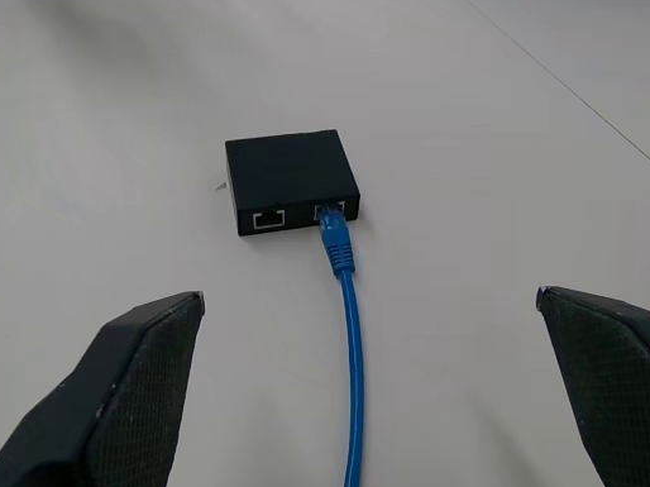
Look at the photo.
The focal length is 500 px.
please estimate depth for point x=423, y=462
Answer in centimetres. 15.8
At what distance from the camera does point x=285, y=421 appear in centimetres? 16.3
What's the 3D distance point x=423, y=462 to point x=38, y=449 in centimetres? 13.0
Which is more close to camera, point x=634, y=323 or point x=378, y=189? point x=634, y=323
How much greater is the camera distance to point x=196, y=29 than to point x=135, y=481 in centimetres? 25.2
